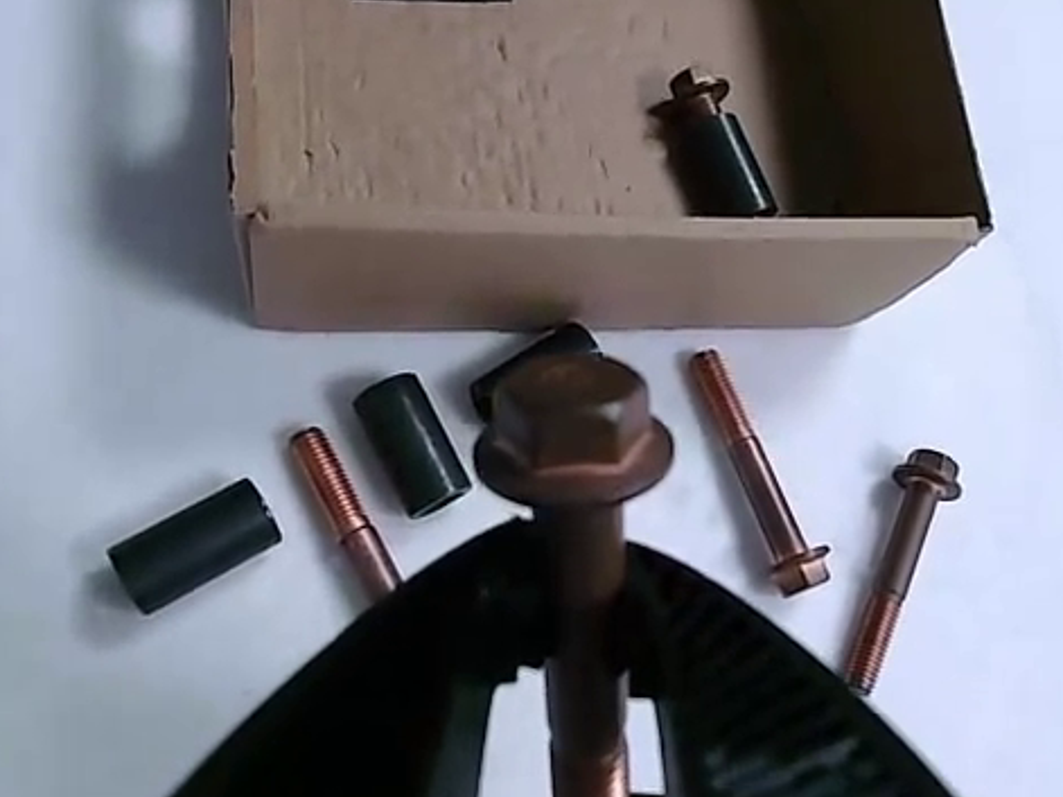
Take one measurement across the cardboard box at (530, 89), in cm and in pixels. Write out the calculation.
Actual span: about 19.3 cm
Edge pixels: (231, 89), (960, 89)
Apparent span = 960 - 231 = 729 px
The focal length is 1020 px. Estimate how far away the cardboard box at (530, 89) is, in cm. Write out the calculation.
Distance from the camera = focal length * actual span / apparent span = 1020 * 19.3 / 729 = 27.0 cm
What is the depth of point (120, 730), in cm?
22.7
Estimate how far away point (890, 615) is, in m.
0.287
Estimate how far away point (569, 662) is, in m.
0.122
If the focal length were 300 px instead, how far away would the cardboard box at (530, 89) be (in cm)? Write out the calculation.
Distance from the camera = focal length * actual span / apparent span = 300 * 19.3 / 729 = 7.9 cm
